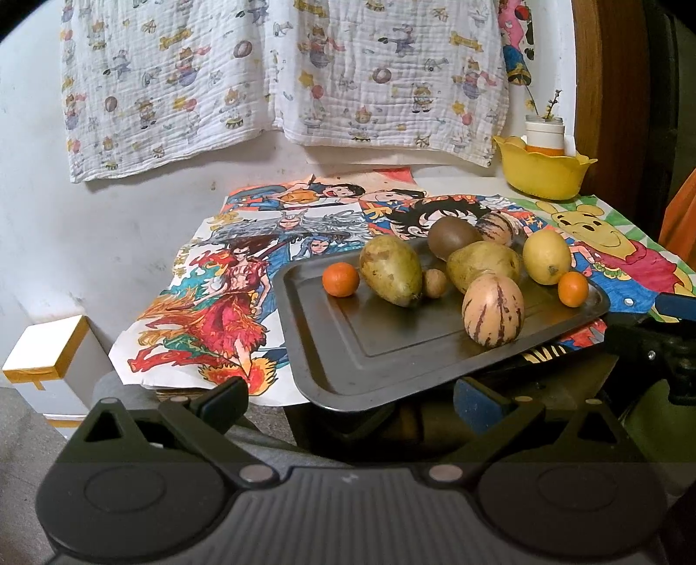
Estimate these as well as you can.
Has point (293, 183) got more than 0.3 meters of space between it and the camera? Return a boolean. true
Has point (208, 378) got more than 0.38 meters of space between it and the camera? Return a boolean. false
Has point (114, 294) got more than 0.5 meters of space between it and the camera? Return a boolean. true
Has point (98, 328) got more than 2 meters of space between it and the camera? Return a boolean. false
Has point (149, 181) got more than 0.23 meters of space between it and the camera? Return a boolean. true
Has point (288, 280) got more than 0.17 meters of space between it and the camera? Return a boolean. true
What's the range from the camera to point (586, 418)? ~0.068 meters
